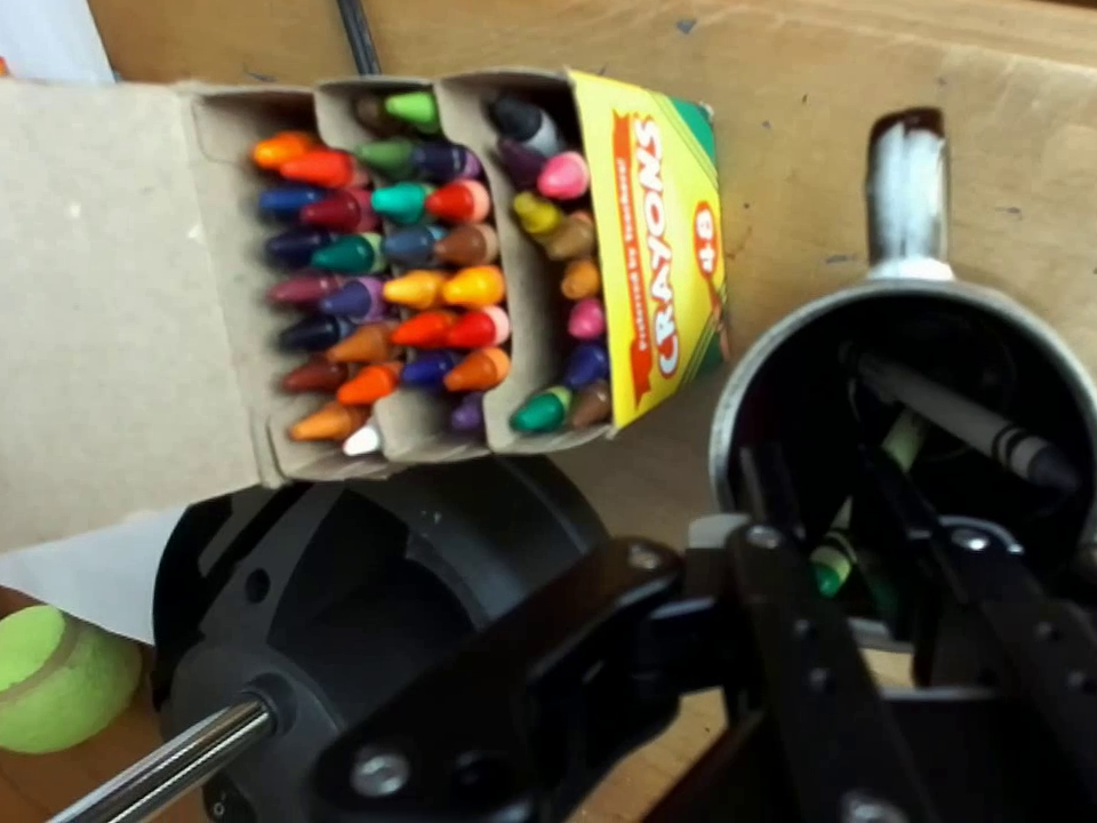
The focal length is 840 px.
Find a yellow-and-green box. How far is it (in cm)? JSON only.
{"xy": [655, 246], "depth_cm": 19.5}
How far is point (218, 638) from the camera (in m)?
0.241
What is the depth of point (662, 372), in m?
0.201
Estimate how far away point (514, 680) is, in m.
0.094
